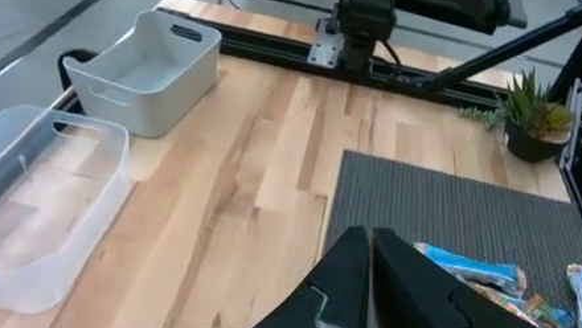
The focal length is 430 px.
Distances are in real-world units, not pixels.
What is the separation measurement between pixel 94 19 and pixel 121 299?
2371mm

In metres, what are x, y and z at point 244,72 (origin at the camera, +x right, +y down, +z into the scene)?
(-0.078, -0.156, 0.741)

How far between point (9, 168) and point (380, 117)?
506mm

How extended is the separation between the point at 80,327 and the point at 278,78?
476mm

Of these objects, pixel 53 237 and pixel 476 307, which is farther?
pixel 53 237

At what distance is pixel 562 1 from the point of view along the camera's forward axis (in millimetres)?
3171

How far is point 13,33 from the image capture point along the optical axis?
2.240 metres

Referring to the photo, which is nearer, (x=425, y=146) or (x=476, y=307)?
(x=476, y=307)

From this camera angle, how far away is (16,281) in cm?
37.8

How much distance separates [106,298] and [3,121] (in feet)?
0.755

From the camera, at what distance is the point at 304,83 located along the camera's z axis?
739 mm

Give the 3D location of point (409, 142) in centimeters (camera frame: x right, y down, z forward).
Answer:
(18.6, -3.4, 65.9)

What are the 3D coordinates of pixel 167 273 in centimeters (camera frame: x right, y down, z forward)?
(-12.7, 11.3, 45.6)

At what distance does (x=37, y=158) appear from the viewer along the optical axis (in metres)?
0.546

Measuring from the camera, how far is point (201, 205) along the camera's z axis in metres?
0.525

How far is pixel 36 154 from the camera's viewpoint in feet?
1.788

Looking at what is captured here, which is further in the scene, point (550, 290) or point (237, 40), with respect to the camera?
point (237, 40)

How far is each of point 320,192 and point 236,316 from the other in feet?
0.651

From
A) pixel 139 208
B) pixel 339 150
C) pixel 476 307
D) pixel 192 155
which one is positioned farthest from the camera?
pixel 339 150

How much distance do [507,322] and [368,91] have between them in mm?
712

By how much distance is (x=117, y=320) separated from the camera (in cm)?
41.4

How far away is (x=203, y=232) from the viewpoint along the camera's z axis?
0.498 m

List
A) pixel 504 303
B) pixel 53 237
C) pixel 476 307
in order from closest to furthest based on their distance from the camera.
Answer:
pixel 476 307
pixel 504 303
pixel 53 237
